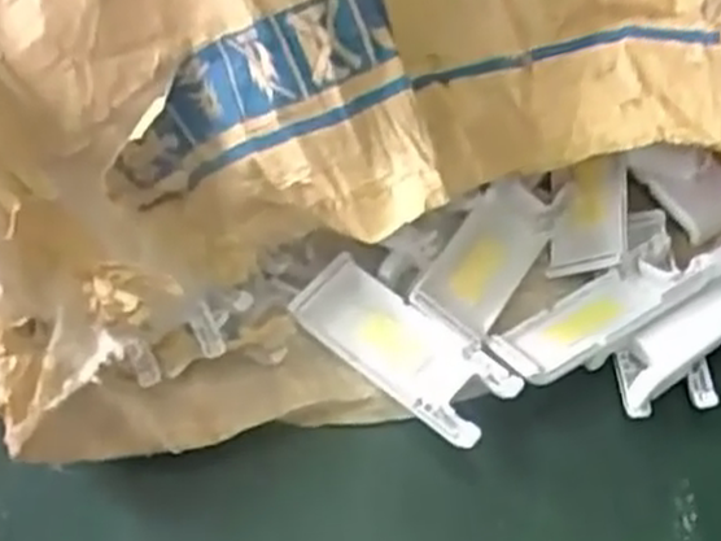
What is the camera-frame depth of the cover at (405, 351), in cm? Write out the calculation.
Opposite edges: (294, 296), (481, 436)
Real size parallel to the image plane ≈ 10.3 cm
Apparent size = sqrt((481 - 294)^2 + (436 - 296)^2) = 234 px
Focal length ≈ 950 px
Distance = focal length * real size / apparent size = 950 * 10.3 / 234 = 41.8 cm
